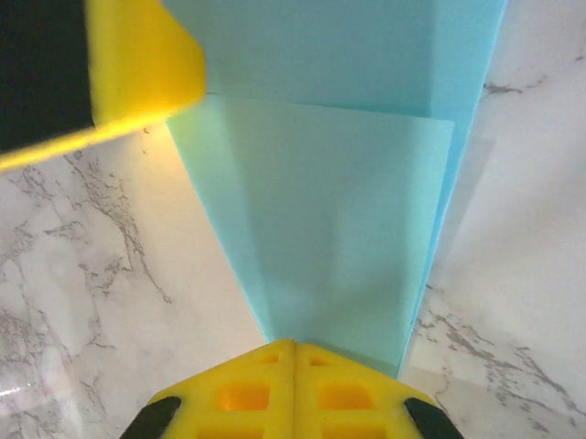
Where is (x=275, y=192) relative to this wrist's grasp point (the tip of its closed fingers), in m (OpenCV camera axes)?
(-0.005, -0.044, 0.003)

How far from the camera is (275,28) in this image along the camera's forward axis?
0.091 meters

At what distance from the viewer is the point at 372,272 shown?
84 millimetres

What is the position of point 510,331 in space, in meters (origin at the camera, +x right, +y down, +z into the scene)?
(0.043, 0.022, 0.071)

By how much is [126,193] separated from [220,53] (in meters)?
0.059

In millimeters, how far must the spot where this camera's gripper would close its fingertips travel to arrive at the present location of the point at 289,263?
25

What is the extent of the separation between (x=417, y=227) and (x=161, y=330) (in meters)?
0.091

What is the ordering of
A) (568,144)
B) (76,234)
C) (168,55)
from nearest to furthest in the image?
1. (568,144)
2. (168,55)
3. (76,234)

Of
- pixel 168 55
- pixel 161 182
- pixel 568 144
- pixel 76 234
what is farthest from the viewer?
pixel 76 234

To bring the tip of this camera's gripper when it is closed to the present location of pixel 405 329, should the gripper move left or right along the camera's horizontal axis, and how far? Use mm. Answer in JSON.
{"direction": "right", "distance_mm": 25}

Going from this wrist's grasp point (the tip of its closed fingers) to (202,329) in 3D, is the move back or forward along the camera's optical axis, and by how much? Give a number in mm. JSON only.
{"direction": "forward", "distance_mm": 19}

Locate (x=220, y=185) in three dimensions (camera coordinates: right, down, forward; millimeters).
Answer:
(-21, -11, 105)

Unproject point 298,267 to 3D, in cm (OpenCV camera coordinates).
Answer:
(0.1, 1.2, 9.4)

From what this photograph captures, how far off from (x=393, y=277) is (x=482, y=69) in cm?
4.6

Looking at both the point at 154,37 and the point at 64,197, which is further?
the point at 64,197

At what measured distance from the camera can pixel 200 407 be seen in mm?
62

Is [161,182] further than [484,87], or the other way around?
[161,182]

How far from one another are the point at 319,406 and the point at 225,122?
7.6 centimetres

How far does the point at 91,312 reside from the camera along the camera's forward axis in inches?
5.55

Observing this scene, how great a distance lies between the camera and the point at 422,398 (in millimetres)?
65

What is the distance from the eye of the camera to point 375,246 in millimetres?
83

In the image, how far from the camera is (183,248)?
114 millimetres

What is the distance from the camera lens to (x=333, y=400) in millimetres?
72

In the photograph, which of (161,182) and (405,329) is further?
(161,182)

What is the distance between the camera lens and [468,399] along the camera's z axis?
0.246 ft

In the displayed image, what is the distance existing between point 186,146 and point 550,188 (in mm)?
94

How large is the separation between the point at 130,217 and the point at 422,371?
0.104 meters
